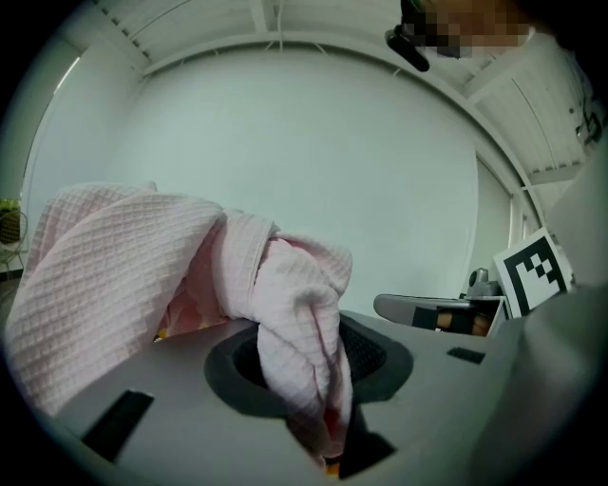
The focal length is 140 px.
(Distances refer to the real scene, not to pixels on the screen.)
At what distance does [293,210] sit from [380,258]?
559mm

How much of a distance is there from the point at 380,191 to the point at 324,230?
39.8 centimetres

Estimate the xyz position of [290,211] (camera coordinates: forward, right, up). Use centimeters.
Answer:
(73.8, -7.2, 15.6)

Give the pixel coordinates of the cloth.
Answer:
[284,312]

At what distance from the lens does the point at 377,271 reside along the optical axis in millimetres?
764

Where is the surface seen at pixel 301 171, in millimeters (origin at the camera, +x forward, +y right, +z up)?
(727, -13, 376)

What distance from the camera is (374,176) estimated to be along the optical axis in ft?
2.40

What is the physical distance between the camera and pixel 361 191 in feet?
2.42

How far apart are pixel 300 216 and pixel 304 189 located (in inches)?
5.87

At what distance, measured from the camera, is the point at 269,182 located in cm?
72.8

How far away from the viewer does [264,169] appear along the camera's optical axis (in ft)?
2.38

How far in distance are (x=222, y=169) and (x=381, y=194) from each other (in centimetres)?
92.5

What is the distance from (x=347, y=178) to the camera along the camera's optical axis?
0.73 meters

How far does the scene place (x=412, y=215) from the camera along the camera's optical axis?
0.74 metres

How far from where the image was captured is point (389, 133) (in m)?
0.71
